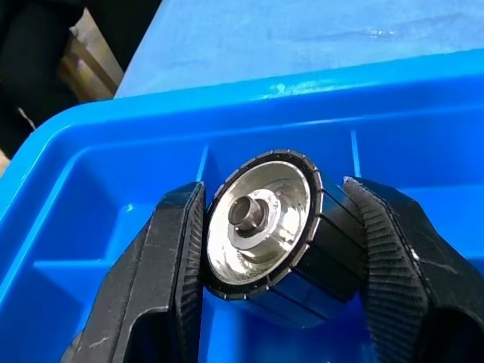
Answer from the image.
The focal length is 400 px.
A hand reaching in from which edge of the photo is less likely to knock the blue tray at x=452, y=129, left or right?
left
With x increasing rightward, is the step dx from the image centre to the blue tray at x=452, y=129 positive?
yes
